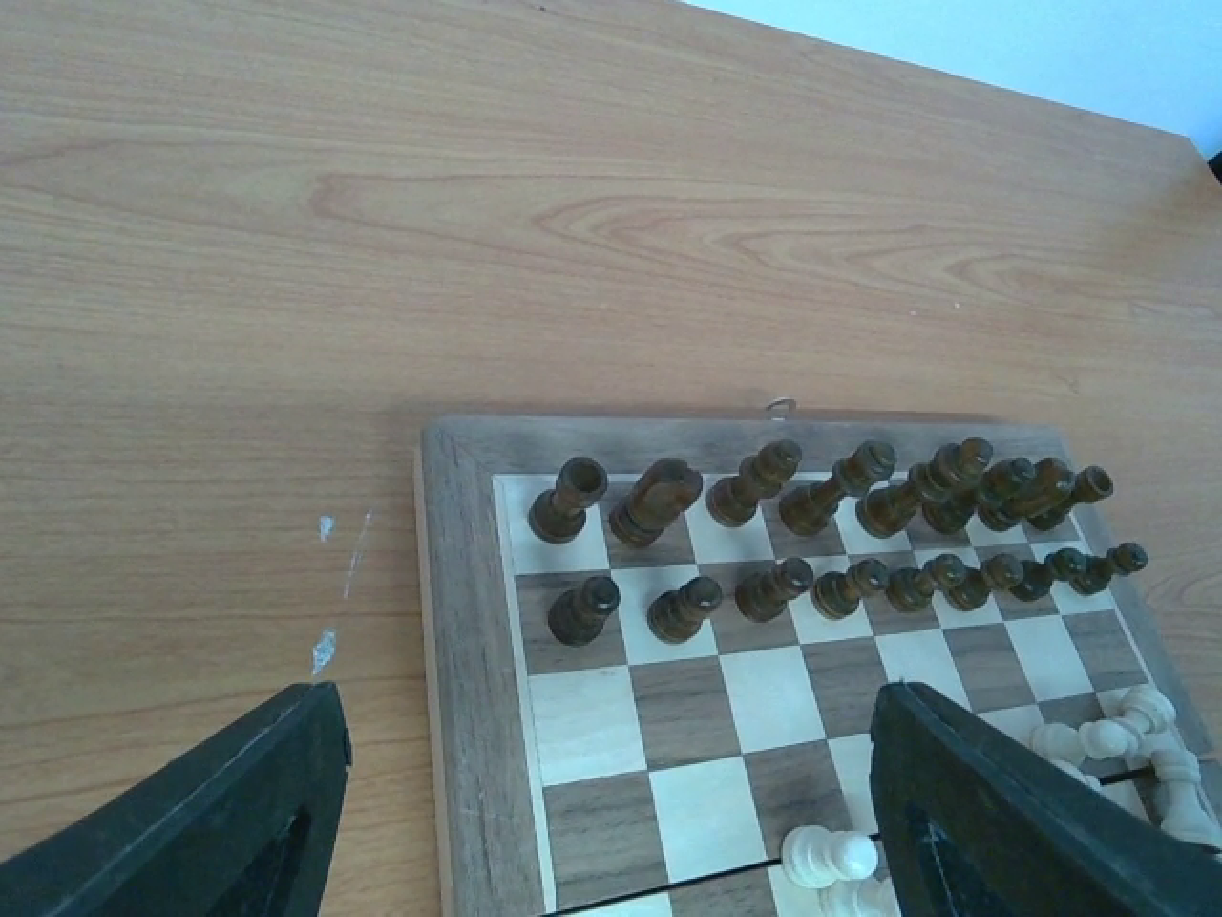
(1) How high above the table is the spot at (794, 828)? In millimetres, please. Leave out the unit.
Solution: 26
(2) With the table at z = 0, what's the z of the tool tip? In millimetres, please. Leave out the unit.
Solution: 138
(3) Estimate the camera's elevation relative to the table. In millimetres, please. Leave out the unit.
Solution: 232
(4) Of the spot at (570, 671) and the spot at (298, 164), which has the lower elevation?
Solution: spot at (298, 164)
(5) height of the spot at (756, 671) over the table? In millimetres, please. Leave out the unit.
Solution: 25
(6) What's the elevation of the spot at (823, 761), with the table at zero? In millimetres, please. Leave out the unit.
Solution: 26
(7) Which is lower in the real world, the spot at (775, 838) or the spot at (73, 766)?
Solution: spot at (73, 766)
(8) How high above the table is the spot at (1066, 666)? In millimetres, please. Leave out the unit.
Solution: 26
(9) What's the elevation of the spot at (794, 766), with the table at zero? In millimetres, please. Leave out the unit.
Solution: 26
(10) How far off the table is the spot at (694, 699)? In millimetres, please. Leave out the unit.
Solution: 26
